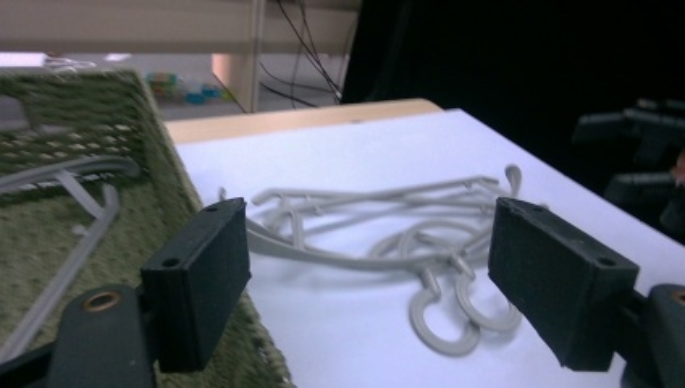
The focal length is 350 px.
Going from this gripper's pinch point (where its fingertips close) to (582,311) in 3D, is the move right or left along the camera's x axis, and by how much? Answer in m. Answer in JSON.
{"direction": "right", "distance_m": 0.038}

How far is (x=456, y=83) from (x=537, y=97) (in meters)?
0.338

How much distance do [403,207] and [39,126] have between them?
0.379 meters

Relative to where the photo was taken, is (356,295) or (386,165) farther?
(386,165)

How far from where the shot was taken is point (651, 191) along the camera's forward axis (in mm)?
270

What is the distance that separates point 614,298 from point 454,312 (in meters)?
0.287

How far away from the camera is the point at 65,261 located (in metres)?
0.285

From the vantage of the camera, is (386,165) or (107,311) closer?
(107,311)

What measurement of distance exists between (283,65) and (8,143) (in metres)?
1.986

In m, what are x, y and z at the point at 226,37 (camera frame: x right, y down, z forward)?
(-0.536, -0.725, 1.618)

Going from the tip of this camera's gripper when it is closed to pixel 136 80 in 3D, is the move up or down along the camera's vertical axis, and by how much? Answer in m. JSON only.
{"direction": "up", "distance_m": 0.113}

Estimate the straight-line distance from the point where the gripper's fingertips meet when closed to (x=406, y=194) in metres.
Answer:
0.330

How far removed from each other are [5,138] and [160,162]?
0.145 meters

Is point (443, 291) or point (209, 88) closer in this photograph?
point (443, 291)

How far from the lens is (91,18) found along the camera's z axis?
1.319m

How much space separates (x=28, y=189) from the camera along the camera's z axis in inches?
13.05

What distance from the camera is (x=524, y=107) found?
1082mm

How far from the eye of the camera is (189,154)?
0.440 metres

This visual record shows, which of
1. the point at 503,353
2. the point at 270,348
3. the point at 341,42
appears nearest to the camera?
the point at 270,348

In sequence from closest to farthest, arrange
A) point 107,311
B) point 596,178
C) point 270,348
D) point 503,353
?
point 107,311 < point 270,348 < point 503,353 < point 596,178

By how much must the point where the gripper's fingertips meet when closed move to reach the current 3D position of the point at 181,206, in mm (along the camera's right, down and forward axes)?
(-120, 1, 126)

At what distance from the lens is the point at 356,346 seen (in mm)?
286

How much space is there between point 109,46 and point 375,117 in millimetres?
1329

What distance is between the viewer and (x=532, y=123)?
1.065 m

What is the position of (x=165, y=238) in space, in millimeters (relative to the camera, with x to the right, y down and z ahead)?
(-164, 41, 323)

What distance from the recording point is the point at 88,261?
0.954 feet

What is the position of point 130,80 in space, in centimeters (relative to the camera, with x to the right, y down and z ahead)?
(-19.8, -10.6, 32.3)
